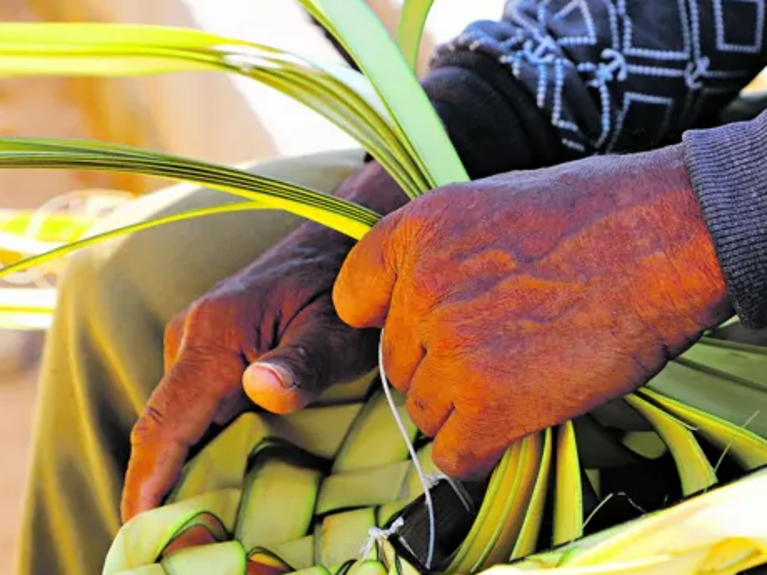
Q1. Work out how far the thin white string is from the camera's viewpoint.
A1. 0.723 m

